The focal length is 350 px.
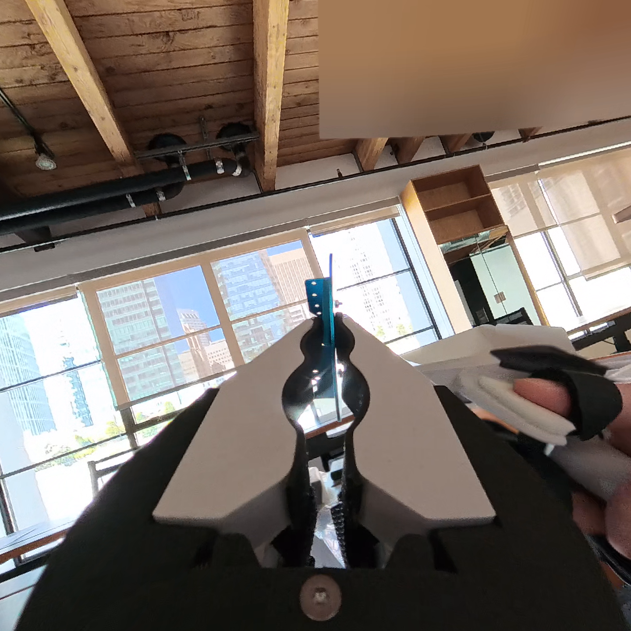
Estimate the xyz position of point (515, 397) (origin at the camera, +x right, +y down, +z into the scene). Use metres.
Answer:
(0.088, 0.037, 0.147)

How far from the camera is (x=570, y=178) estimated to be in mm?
5063

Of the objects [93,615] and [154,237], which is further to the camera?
[154,237]

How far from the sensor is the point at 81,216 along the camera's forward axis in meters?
3.157

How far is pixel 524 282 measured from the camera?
164.92 inches

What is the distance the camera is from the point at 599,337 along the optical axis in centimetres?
211.4

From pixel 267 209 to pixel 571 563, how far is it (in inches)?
167.49

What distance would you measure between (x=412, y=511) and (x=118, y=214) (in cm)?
437.6

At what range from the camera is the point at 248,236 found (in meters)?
3.989

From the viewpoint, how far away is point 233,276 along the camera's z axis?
4164mm

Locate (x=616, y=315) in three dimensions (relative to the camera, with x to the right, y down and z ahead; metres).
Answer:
(1.793, 0.012, 2.025)

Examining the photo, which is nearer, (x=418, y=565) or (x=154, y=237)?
(x=418, y=565)

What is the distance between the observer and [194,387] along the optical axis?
148.85 inches

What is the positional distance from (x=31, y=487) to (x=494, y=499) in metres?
4.624

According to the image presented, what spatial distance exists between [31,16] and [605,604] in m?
3.248

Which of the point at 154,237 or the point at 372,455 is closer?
the point at 372,455

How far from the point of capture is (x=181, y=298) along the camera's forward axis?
13.147 ft
